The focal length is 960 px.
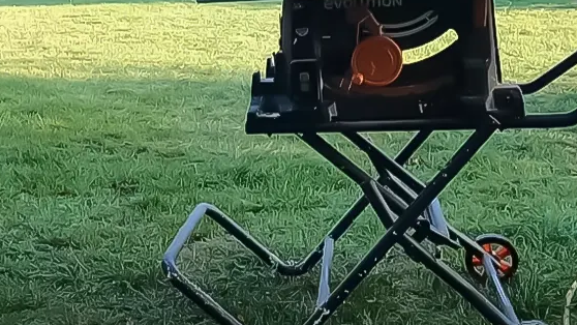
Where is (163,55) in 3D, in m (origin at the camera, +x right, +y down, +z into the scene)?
(-0.84, -0.72, 6.49)

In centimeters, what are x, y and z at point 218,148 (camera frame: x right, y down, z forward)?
(-28, -6, 384)

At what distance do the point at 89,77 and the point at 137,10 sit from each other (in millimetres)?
4273

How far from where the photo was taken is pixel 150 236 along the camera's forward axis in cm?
276

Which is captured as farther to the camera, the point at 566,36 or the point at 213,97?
the point at 566,36

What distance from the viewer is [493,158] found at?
3523mm

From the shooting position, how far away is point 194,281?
2.41 m

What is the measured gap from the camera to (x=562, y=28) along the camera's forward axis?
23.1 feet

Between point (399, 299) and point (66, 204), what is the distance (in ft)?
4.32

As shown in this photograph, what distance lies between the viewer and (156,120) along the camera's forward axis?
4396mm

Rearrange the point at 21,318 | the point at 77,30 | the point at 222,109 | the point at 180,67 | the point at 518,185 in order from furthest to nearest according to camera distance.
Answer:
the point at 77,30, the point at 180,67, the point at 222,109, the point at 518,185, the point at 21,318

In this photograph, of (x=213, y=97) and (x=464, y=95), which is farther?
(x=213, y=97)

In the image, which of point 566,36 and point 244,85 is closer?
point 244,85

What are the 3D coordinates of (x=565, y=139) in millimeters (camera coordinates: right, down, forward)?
(1125, -94, 3862)

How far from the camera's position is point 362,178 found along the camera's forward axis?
1.81 meters

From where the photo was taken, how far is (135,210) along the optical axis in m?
3.01

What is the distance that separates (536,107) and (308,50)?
300 centimetres

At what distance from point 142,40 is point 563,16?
135 inches

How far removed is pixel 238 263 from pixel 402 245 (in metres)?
0.77

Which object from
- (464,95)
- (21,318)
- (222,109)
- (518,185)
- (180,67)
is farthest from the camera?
(180,67)

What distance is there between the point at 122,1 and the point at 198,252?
8.92 meters

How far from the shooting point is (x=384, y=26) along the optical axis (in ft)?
5.74

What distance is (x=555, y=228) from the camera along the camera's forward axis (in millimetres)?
2684
